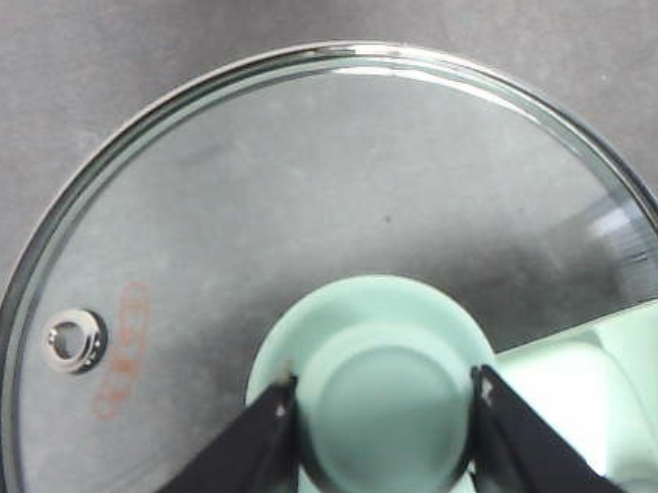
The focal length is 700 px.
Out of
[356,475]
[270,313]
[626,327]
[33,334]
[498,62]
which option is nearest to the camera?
[356,475]

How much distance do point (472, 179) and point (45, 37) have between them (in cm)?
24.7

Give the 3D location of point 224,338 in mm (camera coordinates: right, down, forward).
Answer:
(-53, 47, 369)

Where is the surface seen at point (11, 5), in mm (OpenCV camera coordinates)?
(-173, -133, 400)

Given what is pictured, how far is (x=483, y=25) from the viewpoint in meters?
0.408

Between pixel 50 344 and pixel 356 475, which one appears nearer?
pixel 356 475

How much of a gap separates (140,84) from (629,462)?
0.307m

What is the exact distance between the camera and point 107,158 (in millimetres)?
159

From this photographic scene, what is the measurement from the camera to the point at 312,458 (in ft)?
0.354

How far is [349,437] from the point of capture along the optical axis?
10.7 cm

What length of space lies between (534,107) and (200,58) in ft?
0.890

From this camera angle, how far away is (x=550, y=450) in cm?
8.9

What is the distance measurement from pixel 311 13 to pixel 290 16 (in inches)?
0.46

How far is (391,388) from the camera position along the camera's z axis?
109mm

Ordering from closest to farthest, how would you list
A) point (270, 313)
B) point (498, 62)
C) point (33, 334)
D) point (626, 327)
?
point (33, 334) < point (626, 327) < point (270, 313) < point (498, 62)

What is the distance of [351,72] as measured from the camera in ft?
0.542

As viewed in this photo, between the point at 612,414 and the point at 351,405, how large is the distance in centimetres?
21.5

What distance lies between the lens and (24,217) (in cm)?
38.0

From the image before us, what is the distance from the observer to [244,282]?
1.229ft

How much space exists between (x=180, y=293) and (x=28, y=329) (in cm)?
21.7

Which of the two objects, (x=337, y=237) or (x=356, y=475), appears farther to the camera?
(x=337, y=237)

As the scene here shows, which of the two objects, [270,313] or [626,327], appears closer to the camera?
[626,327]

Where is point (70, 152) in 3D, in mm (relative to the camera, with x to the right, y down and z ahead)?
(-137, -50, 387)
